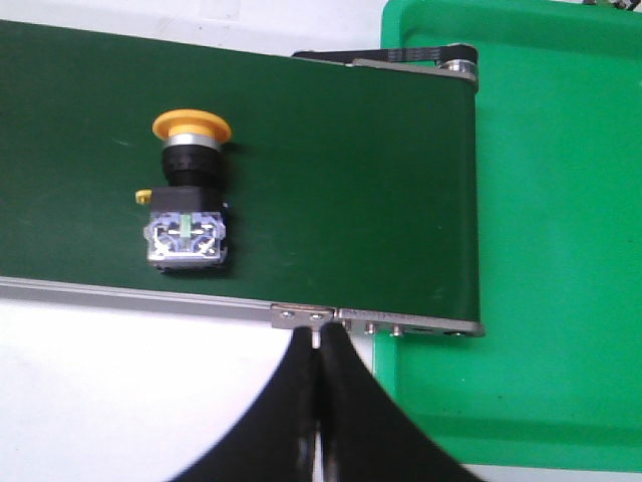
* **d_depth(the surface at (491, 342), the surface at (135, 246)):** 0.069 meters
* **deeper object, the surface at (232, 287) vs the surface at (86, 402):** the surface at (86, 402)
* **estimated depth of the surface at (401, 211):** 0.273 meters
* **depth of the surface at (135, 166):** 0.266 meters
* **depth to the surface at (59, 425):** 0.286 meters
* **3D distance between the surface at (135, 246) and the surface at (232, 287):** 0.053 meters
